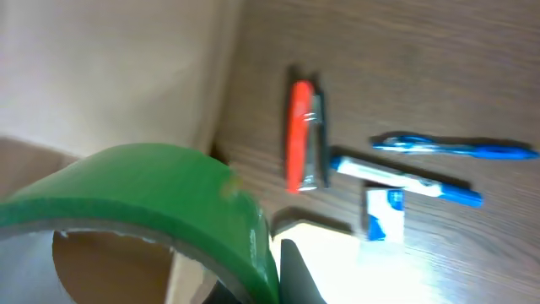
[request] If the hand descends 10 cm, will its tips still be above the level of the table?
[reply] Yes
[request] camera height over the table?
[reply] 27.1 cm
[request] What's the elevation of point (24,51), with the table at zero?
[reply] 9.7 cm
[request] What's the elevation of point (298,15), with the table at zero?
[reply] 0.0 cm
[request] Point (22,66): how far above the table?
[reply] 9.8 cm
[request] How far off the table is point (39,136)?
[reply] 9.9 cm
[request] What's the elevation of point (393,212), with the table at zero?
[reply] 1.5 cm
